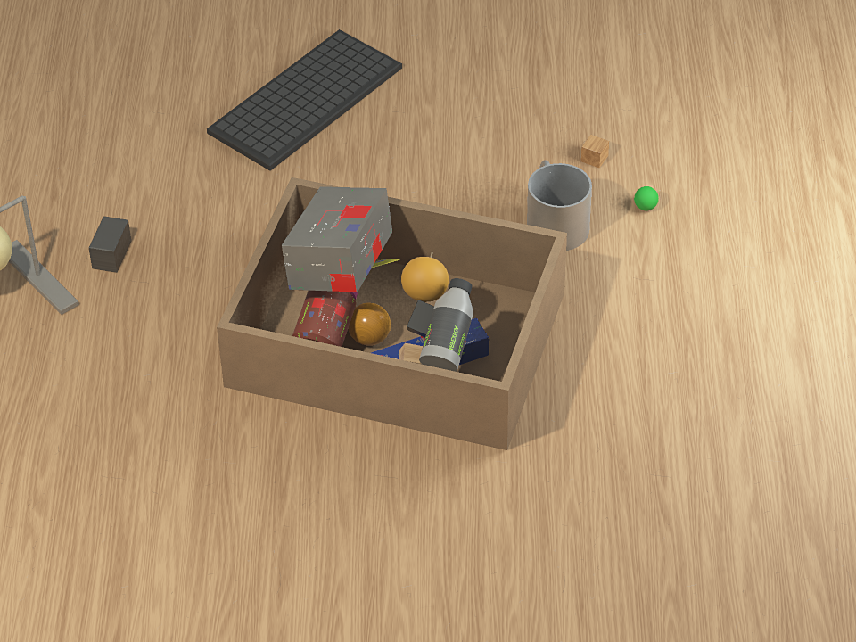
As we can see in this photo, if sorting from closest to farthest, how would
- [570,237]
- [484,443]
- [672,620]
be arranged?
[672,620] < [484,443] < [570,237]

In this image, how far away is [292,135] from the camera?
3451 millimetres

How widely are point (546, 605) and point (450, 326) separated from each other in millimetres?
399

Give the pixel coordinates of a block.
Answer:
(410, 353)

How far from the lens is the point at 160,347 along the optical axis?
10.441 feet

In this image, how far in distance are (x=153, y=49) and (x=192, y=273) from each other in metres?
0.501

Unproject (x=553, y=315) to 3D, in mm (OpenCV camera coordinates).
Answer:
(173, -8, 3187)

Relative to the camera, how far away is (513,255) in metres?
3.201

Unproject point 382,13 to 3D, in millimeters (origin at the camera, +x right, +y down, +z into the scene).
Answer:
(-73, -490, 3670)

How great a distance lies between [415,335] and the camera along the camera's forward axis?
10.457 ft

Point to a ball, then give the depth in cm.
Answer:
(646, 198), 332.9 cm

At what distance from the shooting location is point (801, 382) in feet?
10.249

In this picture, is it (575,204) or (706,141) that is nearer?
(575,204)

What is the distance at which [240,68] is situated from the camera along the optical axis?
3583 mm

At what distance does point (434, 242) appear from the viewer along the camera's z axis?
323.0 centimetres

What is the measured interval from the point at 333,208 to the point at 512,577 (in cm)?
57.7

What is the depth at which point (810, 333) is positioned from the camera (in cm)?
318.4

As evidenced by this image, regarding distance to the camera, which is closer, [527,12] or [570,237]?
[570,237]

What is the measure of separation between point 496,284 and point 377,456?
35.1 centimetres
